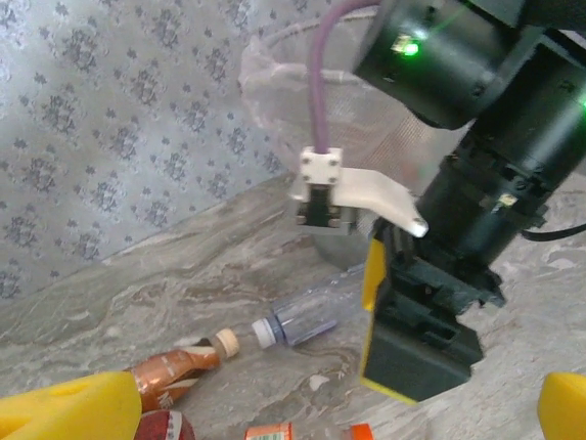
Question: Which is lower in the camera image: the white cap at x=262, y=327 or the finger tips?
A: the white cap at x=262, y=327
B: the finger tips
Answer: B

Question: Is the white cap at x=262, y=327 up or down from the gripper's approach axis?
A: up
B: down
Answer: B

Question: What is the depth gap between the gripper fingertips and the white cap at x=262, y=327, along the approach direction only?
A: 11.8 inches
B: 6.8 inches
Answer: A

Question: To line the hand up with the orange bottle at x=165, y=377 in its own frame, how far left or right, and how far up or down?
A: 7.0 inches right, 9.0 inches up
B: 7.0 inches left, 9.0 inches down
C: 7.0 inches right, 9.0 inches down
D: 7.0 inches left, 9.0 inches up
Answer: B

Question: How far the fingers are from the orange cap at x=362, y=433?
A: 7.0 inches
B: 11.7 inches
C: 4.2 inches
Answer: B

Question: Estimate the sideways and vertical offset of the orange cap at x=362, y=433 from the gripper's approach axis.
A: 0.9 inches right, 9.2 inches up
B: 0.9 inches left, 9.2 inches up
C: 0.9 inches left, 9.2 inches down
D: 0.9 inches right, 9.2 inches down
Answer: D

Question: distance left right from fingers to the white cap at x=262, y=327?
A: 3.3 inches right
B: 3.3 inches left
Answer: B

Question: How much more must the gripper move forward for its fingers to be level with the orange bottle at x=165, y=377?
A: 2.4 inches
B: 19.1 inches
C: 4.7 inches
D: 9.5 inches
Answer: D

